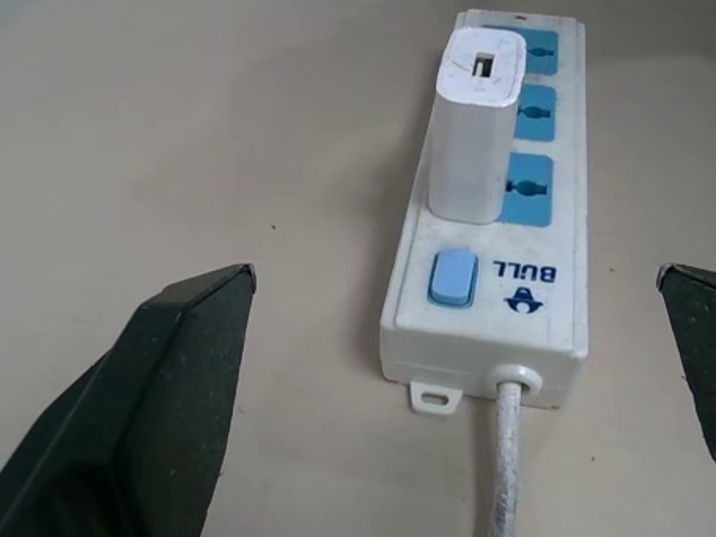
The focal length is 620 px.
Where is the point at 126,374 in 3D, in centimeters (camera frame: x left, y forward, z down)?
(2.5, 6.8, 1.1)

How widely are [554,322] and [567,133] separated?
8.2 centimetres

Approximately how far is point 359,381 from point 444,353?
36 millimetres

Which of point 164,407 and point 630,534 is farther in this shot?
point 630,534

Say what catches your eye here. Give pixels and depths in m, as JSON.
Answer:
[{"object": "switch", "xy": [453, 277], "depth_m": 0.179}]

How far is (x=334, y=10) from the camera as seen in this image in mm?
341

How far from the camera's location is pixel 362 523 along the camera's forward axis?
18.0cm

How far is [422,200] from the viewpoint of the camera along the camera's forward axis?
0.20 m

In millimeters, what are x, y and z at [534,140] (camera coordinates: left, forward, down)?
(-63, 217, -46)

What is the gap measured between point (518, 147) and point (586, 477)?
0.364 feet

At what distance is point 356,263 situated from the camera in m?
0.23

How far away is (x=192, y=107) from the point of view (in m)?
0.29

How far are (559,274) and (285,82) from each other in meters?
0.18

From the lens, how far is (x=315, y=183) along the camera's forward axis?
0.853ft

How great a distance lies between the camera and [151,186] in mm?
264

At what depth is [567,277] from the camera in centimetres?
18.0

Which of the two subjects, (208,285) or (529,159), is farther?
(529,159)

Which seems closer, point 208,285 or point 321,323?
point 208,285
